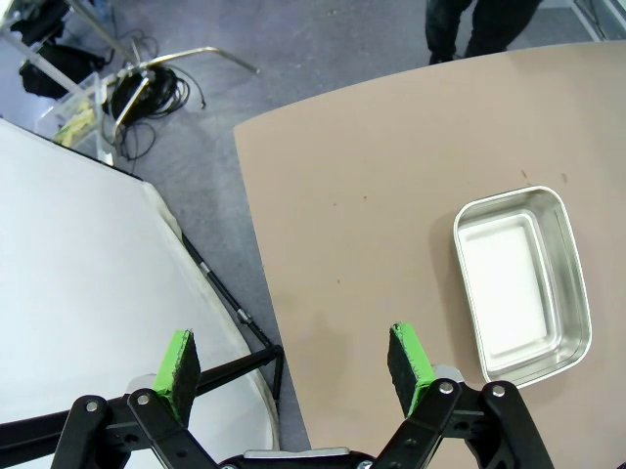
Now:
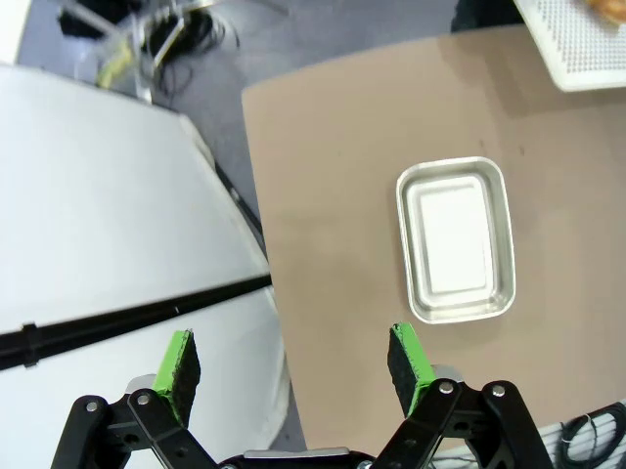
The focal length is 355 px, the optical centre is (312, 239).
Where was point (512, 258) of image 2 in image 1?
[584, 297]
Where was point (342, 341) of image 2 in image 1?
[386, 431]
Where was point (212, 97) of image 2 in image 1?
[177, 161]
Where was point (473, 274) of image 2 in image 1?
[535, 324]
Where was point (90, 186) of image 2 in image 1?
[45, 251]
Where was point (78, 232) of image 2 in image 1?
[31, 304]
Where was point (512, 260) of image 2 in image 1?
[584, 299]
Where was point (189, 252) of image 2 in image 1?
[159, 331]
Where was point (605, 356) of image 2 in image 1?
out of view
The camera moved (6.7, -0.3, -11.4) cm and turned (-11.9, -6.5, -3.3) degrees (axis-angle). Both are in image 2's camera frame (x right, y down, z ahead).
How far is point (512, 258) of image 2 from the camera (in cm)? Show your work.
Match in image 1: (584, 297)
Lens distortion: too large to triangulate
Depth by eye ≈ 36.3 cm
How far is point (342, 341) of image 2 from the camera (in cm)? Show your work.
Match in image 1: (386, 431)
Lens distortion: too large to triangulate
Depth by eye ≈ 47.2 cm
